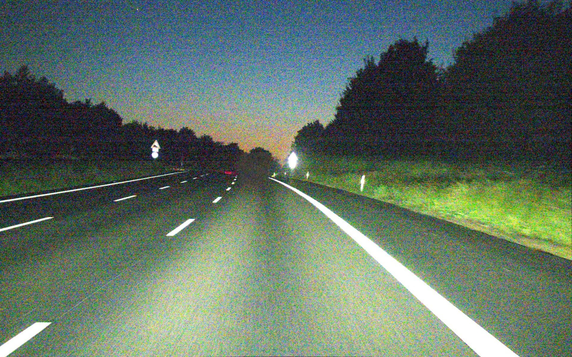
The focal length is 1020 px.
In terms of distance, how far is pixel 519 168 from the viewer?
33760mm

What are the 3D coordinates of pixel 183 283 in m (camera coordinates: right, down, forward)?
(-1.26, 1.36, 12.81)

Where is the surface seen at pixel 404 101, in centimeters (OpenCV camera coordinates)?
(923, -560, 7821)

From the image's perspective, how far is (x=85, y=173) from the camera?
2539 inches

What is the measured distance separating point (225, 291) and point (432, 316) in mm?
2771

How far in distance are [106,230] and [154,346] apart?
1408 cm

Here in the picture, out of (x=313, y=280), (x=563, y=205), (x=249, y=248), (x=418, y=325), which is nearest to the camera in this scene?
(x=418, y=325)

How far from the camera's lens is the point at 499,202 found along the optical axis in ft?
87.0

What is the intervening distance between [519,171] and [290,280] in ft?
71.7

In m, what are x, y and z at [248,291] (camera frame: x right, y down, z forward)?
(-0.42, 1.37, 12.03)

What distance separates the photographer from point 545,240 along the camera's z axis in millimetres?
19562

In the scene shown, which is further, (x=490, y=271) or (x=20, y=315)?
(x=490, y=271)

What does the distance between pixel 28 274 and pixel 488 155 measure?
32177 mm

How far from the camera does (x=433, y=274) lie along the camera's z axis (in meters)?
14.2

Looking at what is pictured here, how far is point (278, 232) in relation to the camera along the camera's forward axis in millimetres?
22106

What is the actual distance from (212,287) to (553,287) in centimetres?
421

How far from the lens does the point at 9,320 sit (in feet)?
31.7

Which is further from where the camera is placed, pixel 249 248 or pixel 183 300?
pixel 249 248

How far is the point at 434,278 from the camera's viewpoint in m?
13.6

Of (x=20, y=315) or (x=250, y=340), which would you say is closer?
(x=250, y=340)

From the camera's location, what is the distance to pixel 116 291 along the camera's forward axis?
11980 millimetres

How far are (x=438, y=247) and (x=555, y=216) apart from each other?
480cm

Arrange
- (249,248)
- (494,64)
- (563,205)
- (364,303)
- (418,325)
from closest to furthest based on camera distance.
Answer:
(418,325) < (364,303) < (249,248) < (563,205) < (494,64)
